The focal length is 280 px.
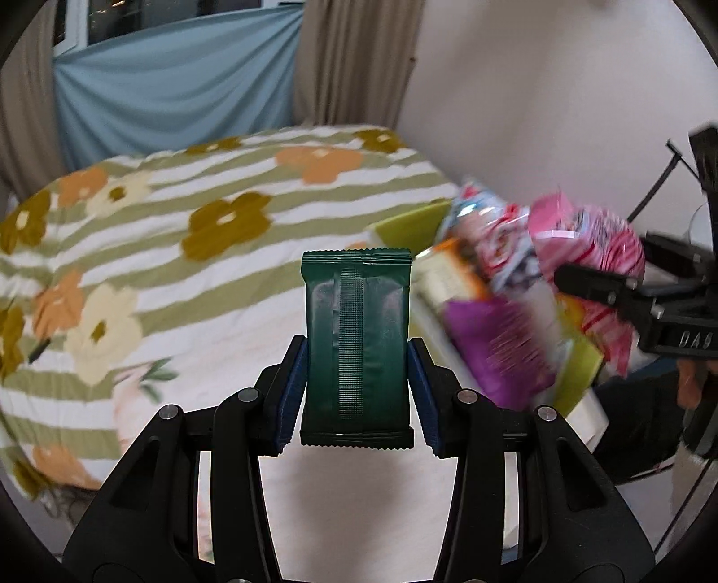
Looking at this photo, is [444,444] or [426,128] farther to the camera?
[426,128]

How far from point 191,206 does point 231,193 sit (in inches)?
5.03

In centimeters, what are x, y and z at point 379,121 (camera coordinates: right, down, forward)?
(11.6, -86.0, 137.7)

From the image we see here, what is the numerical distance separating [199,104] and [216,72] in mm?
179

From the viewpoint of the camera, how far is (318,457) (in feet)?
0.855

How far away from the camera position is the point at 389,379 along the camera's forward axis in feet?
0.329

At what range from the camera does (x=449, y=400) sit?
80mm

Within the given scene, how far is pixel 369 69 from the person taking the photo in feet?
3.729

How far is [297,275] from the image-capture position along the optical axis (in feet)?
2.042

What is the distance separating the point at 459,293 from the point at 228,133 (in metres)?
1.406

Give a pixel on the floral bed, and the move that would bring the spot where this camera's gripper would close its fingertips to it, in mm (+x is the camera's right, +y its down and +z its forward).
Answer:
[148,251], offset (-561, -98, 454)

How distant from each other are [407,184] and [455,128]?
44.6 cm

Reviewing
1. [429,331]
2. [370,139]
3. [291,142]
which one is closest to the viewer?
[429,331]

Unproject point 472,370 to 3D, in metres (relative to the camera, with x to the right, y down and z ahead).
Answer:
(0.101, 0.085, 0.221)

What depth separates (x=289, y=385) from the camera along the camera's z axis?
0.087 meters

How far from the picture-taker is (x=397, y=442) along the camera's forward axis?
97mm

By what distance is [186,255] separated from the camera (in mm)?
604

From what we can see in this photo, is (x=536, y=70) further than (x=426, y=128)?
No

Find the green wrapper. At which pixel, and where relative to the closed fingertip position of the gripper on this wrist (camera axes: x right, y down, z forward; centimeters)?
(357, 345), offset (0.0, -0.8, -2.8)
